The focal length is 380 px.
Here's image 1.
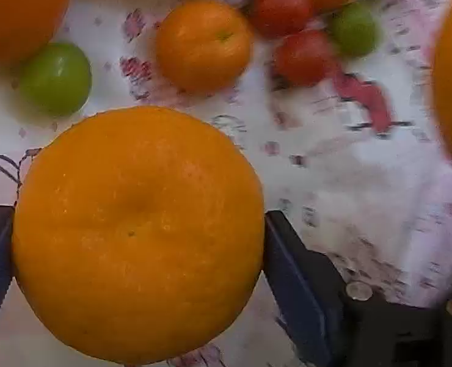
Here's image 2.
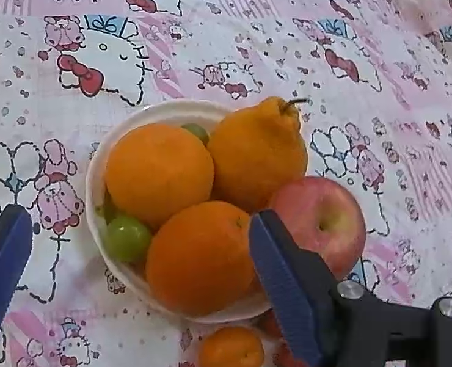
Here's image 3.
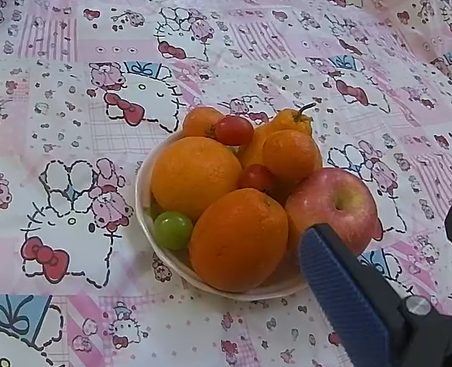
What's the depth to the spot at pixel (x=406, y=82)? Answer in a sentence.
Along the camera's viewing axis, the spot at pixel (x=406, y=82) is 60.3 cm out.
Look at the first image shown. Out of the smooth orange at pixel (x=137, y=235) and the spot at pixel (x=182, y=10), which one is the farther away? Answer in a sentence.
Comparing the spot at pixel (x=182, y=10) and the smooth orange at pixel (x=137, y=235), the more distant object is the spot at pixel (x=182, y=10).
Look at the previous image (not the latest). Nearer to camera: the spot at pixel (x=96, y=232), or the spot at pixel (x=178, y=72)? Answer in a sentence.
Between the spot at pixel (x=96, y=232) and the spot at pixel (x=178, y=72), the one closer to the camera is the spot at pixel (x=96, y=232).
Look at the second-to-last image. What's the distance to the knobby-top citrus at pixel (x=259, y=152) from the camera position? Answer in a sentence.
The knobby-top citrus at pixel (x=259, y=152) lies at roughly 28.2 cm from the camera.
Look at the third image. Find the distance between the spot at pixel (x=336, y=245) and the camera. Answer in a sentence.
From where the picture was taken, the spot at pixel (x=336, y=245) is about 10.3 cm away.
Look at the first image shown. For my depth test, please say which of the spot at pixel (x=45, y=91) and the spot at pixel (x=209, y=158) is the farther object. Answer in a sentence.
Of the spot at pixel (x=45, y=91) and the spot at pixel (x=209, y=158), the one with the larger depth is the spot at pixel (x=45, y=91).
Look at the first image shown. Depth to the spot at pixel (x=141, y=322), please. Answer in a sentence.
The camera depth at the spot at pixel (x=141, y=322) is 9.6 cm.
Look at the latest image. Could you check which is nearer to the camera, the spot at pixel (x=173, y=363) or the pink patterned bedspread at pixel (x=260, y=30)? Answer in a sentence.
Of the two, the spot at pixel (x=173, y=363) and the pink patterned bedspread at pixel (x=260, y=30), the one nearest the camera is the spot at pixel (x=173, y=363).
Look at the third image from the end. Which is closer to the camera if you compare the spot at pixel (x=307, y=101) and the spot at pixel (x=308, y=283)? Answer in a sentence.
Out of the spot at pixel (x=307, y=101) and the spot at pixel (x=308, y=283), closest to the camera is the spot at pixel (x=308, y=283).
